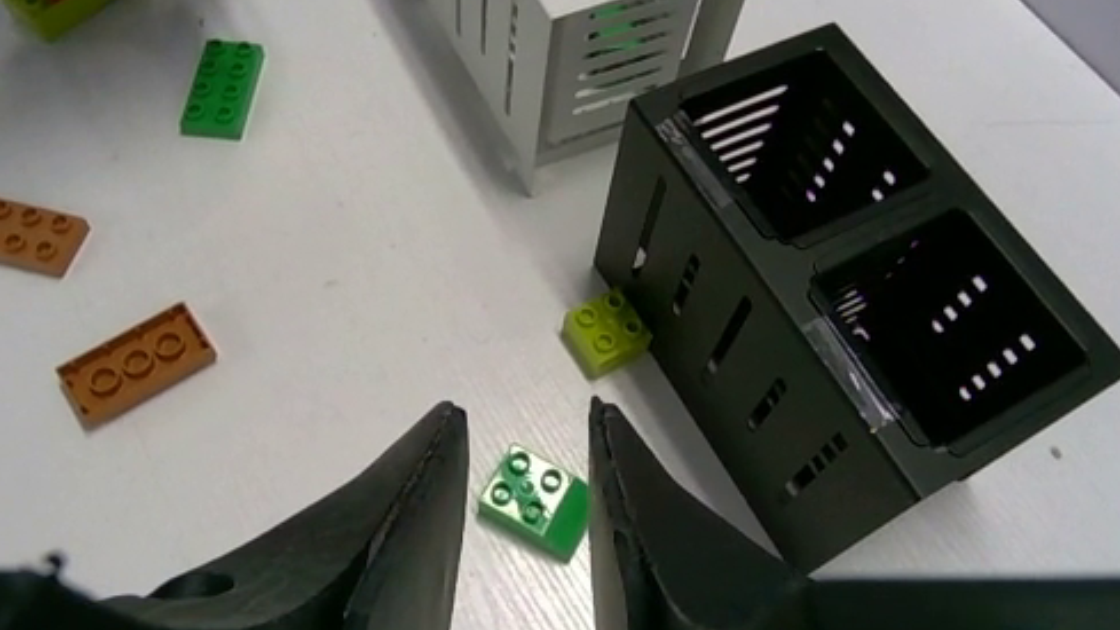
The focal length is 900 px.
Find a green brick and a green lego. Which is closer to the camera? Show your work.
Green brick: pixel (605, 335), depth ≈ 43.5 cm
Green lego: pixel (225, 83), depth ≈ 49.9 cm
Compare the depths: 43.5 < 49.9
Answer: green brick
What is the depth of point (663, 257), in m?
0.393
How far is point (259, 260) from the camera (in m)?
0.459
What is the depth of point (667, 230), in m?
0.380
